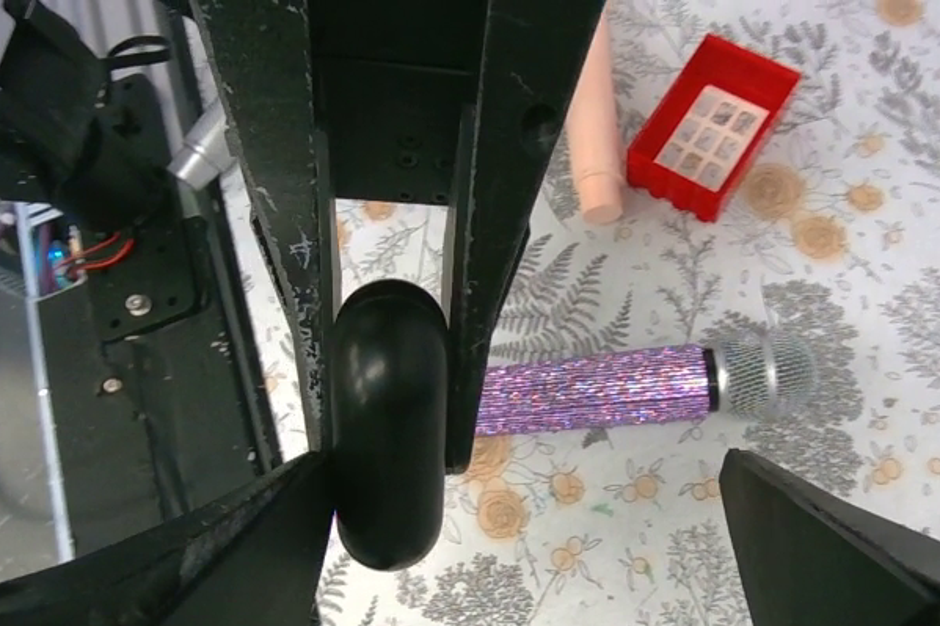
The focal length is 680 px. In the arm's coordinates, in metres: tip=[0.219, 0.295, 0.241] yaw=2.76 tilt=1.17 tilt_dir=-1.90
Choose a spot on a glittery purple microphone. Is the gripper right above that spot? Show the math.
Glittery purple microphone: at (652, 385)
Where the gripper would land: (579, 540)
Gap right in the picture ~ 0.041 m
Gap up in the picture ~ 0.076 m
Picture right, in the arm's axes = (cos(yaw), sin(yaw)) = (cos(2.76), sin(2.76)) = (-0.928, 0.372)
Picture up, in the arm's axes = (-sin(yaw), cos(yaw)) = (-0.372, -0.928)
Move = gap right * picture right + gap up * picture up = 0.041 * (-0.928, 0.372) + 0.076 * (-0.372, -0.928) = (-0.066, -0.055) m
New position = tip + move = (0.219, 0.295) + (-0.066, -0.055) = (0.153, 0.240) m
Length of the move = sqrt((-0.066)**2 + (-0.055)**2) = 0.086 m
Lined up (within 0.02 m)? 0.086 >= 0.02, so no
